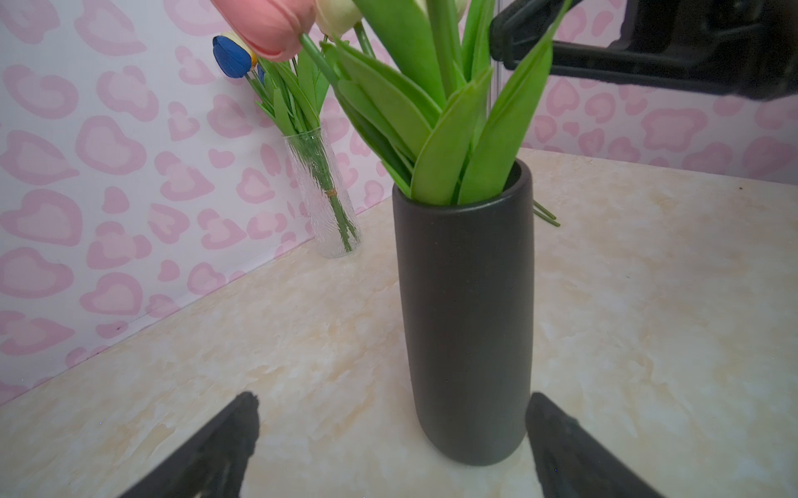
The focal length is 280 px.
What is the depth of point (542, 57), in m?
0.087
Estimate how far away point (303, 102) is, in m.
0.387
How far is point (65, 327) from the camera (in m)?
0.425
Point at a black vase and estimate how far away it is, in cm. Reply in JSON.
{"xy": [464, 247], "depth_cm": 12.4}
